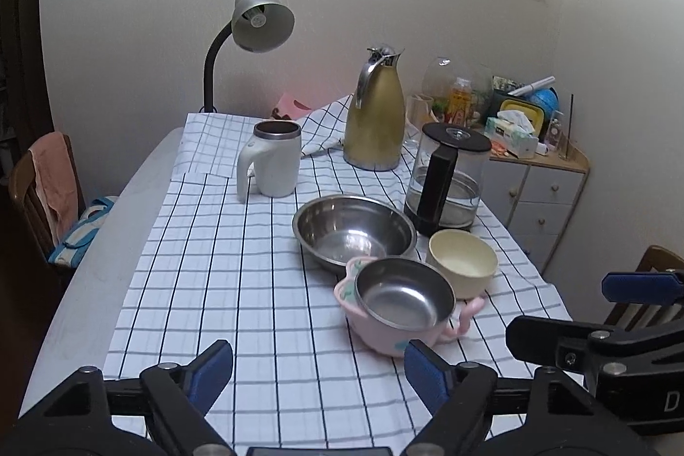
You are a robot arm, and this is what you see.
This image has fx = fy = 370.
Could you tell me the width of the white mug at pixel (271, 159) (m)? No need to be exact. Around 0.12 metres
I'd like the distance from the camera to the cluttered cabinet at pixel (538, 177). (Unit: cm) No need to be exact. Around 99 centimetres
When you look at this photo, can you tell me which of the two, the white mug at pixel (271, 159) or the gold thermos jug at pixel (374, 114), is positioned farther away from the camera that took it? The gold thermos jug
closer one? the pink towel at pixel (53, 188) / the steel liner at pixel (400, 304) The steel liner
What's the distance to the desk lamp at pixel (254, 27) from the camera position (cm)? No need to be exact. Around 69 centimetres
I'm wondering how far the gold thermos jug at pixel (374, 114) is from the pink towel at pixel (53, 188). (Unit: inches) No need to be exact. Around 39 inches
